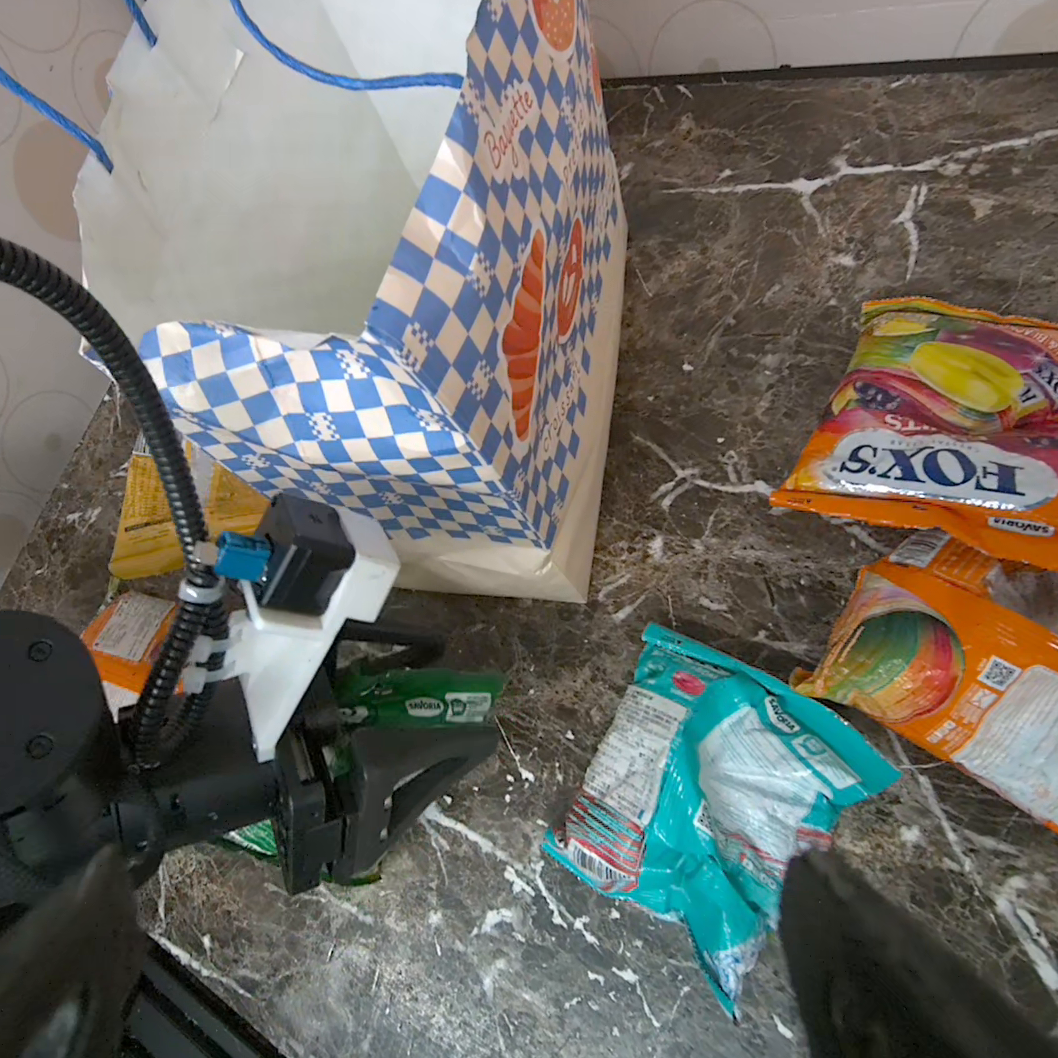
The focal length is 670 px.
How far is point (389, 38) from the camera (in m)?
0.392
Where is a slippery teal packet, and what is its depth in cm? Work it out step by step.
Position in the image: (726, 775)
Edge pixels: (634, 902), (785, 684)
Size in the image = sqrt((785 - 634)^2 + (902 - 684)^2) = 265 px
Actual size: about 12.5 cm
Distance from the camera = focal length * actual size / size in the image = 670 * 12.5 / 265 = 31.6 cm
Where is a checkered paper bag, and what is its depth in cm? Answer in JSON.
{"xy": [379, 358], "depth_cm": 21.0}
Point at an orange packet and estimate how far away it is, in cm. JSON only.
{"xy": [1039, 675], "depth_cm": 28.2}
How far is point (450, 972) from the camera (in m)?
0.378
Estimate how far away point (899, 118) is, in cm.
46.2
